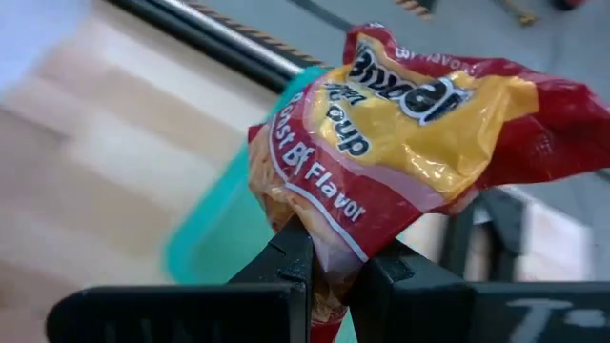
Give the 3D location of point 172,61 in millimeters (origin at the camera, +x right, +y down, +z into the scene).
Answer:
(-120, -101, 282)

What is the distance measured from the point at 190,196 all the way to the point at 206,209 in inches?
0.64

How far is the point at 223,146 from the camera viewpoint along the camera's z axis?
0.267 meters

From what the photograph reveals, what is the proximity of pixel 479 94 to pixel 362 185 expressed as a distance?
3.8cm

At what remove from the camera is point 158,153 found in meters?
0.250

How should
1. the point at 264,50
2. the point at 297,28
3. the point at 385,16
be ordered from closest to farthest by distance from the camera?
1. the point at 264,50
2. the point at 297,28
3. the point at 385,16

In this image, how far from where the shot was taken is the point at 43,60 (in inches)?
9.78

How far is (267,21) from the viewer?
1.449 m

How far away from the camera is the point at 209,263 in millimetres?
231

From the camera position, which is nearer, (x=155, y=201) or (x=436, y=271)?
(x=436, y=271)

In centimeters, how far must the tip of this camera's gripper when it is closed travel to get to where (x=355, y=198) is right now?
3.2

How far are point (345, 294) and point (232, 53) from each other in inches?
10.12

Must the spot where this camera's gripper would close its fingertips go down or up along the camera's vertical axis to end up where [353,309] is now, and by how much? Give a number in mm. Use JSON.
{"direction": "down", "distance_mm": 20}

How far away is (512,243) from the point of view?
292 mm

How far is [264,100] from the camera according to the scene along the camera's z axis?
294mm

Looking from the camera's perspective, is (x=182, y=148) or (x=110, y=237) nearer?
(x=110, y=237)

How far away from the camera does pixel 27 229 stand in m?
0.207

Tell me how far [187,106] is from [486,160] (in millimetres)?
250

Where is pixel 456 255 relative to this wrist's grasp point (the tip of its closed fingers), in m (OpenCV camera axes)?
(0.126, 0.057, 0.167)

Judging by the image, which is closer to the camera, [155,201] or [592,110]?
[592,110]

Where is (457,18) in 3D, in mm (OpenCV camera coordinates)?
(932, -932, 1870)

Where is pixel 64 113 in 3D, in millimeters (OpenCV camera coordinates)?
(-187, -45, 240)

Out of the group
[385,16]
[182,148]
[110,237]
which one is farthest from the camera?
[385,16]

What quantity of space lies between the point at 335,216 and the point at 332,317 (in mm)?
34

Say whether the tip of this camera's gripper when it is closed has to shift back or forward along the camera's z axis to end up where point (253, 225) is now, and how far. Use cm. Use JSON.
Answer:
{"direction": "forward", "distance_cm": 14.2}

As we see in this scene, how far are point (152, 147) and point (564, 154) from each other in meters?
0.256

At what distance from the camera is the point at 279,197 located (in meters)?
0.093
